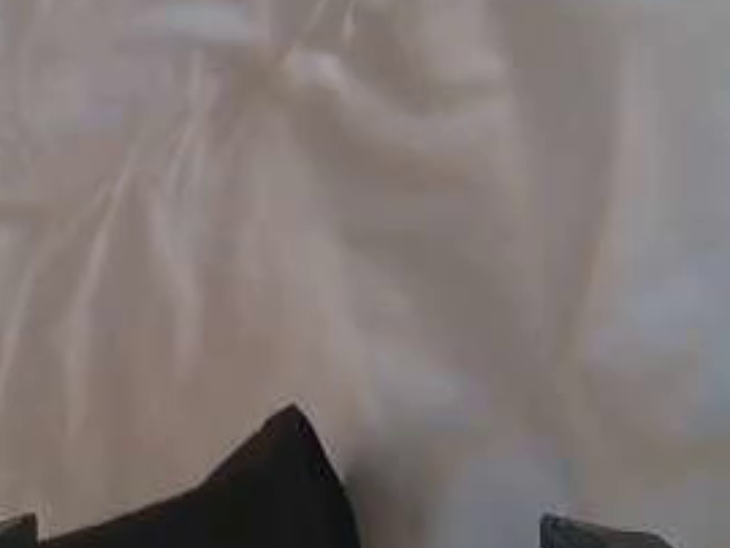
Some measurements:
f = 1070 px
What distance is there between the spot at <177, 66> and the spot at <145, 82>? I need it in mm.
21mm
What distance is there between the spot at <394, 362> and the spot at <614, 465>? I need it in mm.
80mm
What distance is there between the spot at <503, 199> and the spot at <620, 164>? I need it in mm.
37mm
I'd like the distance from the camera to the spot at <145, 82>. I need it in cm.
51.0cm
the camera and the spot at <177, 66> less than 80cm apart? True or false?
true
